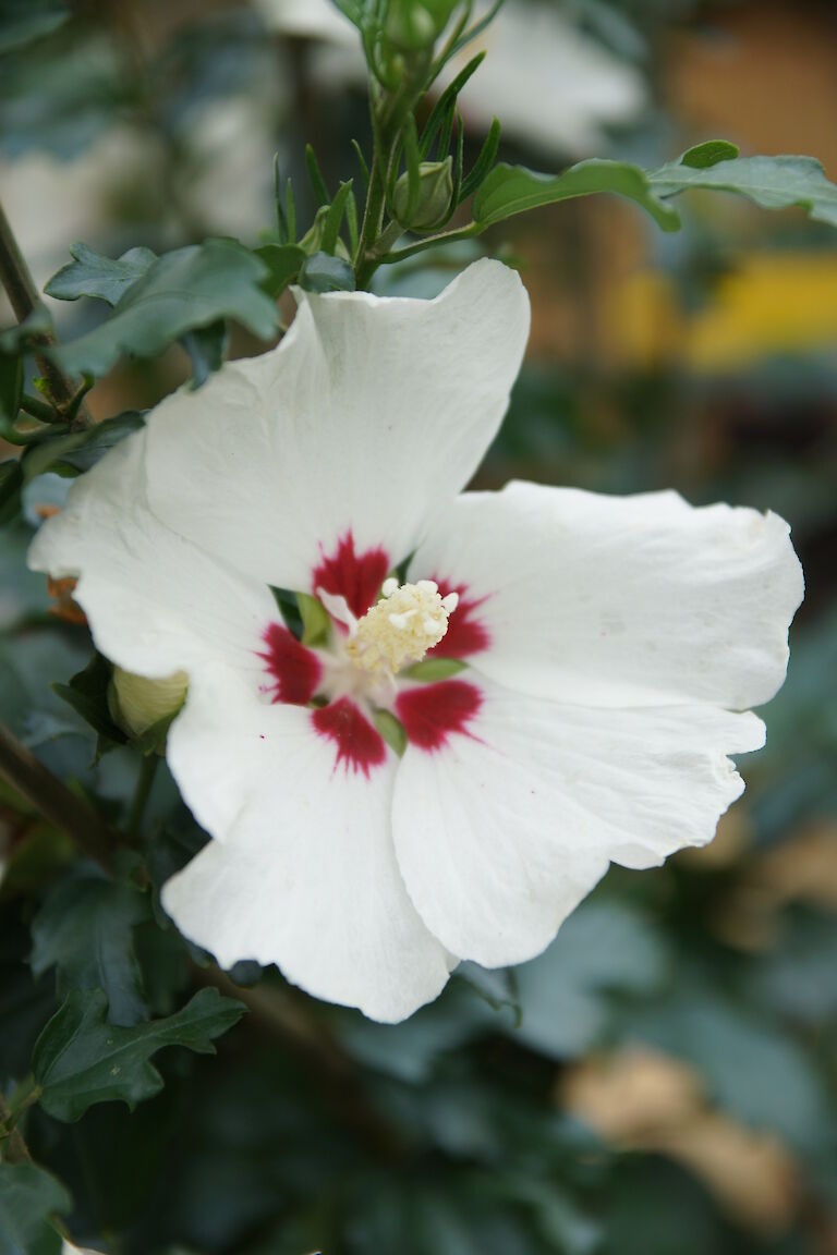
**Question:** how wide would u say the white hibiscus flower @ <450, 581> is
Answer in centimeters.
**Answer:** 8.2 centimetres wide.

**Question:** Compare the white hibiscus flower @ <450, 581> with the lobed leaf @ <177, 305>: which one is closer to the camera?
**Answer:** It looks like the lobed leaf is nearer.

